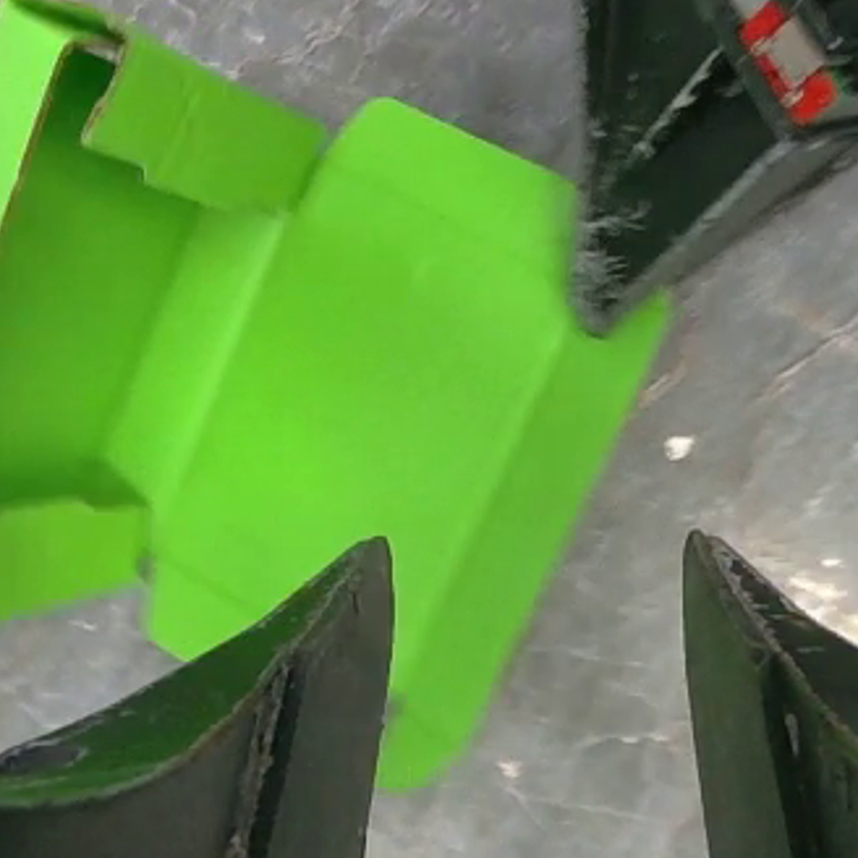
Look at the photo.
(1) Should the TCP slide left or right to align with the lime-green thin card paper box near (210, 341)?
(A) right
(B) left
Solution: (B)
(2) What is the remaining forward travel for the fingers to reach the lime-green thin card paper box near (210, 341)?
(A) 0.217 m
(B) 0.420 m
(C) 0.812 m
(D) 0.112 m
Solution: (D)
